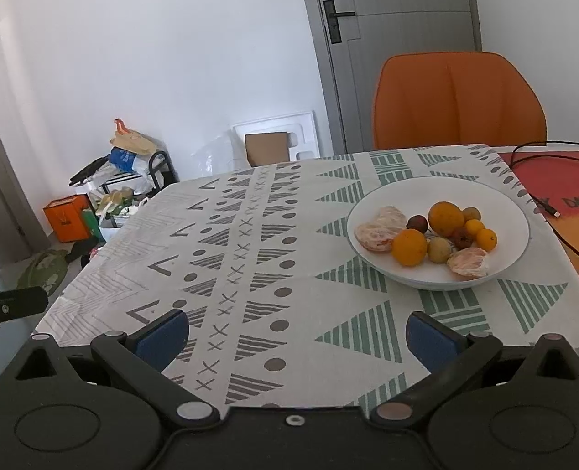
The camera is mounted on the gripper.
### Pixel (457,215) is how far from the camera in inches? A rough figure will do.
That's 14 inches.

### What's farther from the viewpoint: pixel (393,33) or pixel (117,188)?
Looks like pixel (117,188).

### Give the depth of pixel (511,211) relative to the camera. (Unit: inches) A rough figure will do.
I'd say 13 inches.

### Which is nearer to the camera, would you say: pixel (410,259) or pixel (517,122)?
Pixel (410,259) sits closer.

